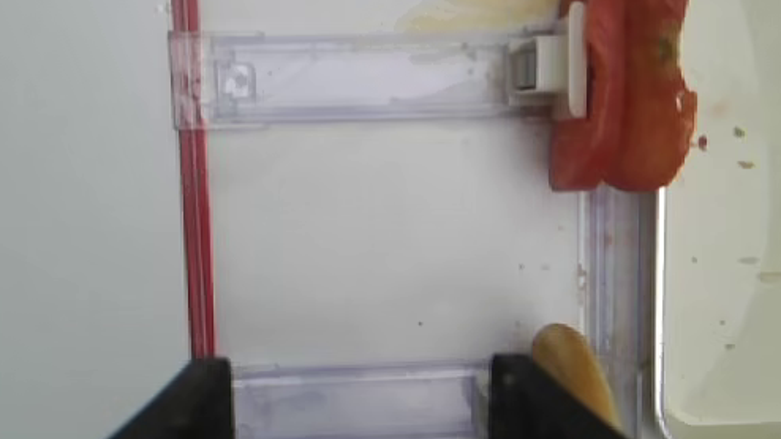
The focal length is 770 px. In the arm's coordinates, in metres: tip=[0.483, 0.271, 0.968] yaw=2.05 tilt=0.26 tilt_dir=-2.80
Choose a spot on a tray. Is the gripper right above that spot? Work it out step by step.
Tray: pixel (758, 326)
Going straight down, the gripper lands at: (338, 243)
Offset right in the picture ≈ 0.177 m
Offset up in the picture ≈ -0.037 m
Picture right, in the arm's axes = (cos(yaw), sin(yaw)) = (cos(2.05), sin(2.05)) = (-0.461, 0.887)
Picture up, in the arm's axes = (-sin(yaw), cos(yaw)) = (-0.887, -0.461)
Move = offset right × picture right + offset up × picture up = 0.177 × (-0.461, 0.887) + (-0.037) × (-0.887, -0.461) = (-0.049, 0.174) m
Target = tip + move = (0.483, 0.271) + (-0.049, 0.174) = (0.434, 0.445) m
Length of the move = √((-0.049)² + 0.174²) = 0.181 m
Lined up (within 0.02 m)? 0.181 ≥ 0.02, so no
